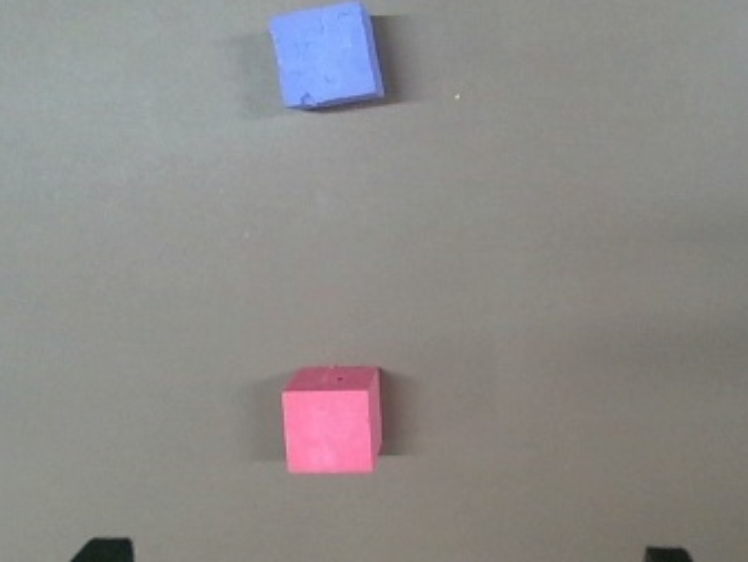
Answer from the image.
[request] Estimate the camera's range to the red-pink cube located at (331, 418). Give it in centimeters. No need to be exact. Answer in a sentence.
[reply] Relative to the camera, the red-pink cube located at (331, 418) sits at a depth of 59 centimetres.
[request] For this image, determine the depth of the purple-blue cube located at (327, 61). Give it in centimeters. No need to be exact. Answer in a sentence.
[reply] Judging by eye, the purple-blue cube located at (327, 61) is 56 centimetres from the camera.
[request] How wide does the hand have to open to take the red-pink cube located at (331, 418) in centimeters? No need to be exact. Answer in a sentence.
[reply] To fit around the red-pink cube located at (331, 418), the fingers should spread 7 centimetres.
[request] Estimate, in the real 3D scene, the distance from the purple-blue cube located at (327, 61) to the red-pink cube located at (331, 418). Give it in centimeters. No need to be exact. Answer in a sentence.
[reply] The actual distance between the purple-blue cube located at (327, 61) and the red-pink cube located at (331, 418) is close to 24 centimetres.
